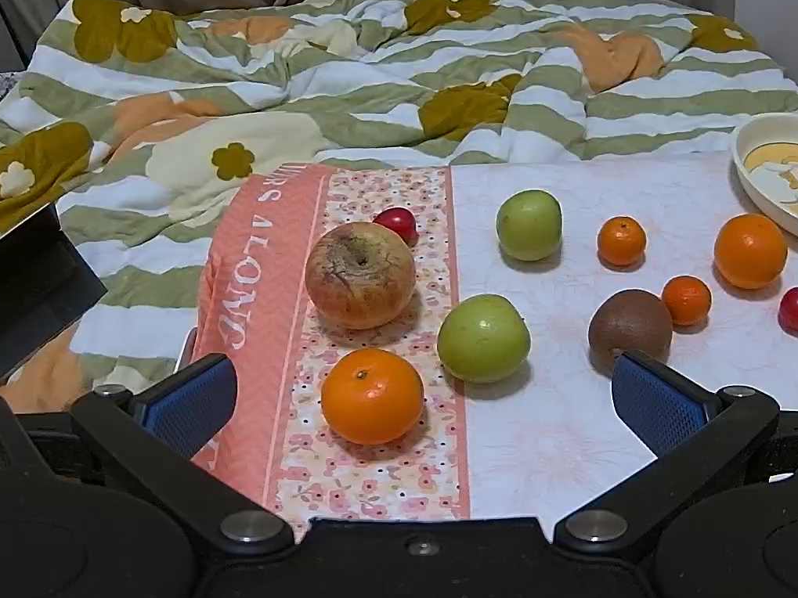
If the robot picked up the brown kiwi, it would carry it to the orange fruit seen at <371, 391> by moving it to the left in the frame.
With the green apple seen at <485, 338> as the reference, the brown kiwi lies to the right in the picture.
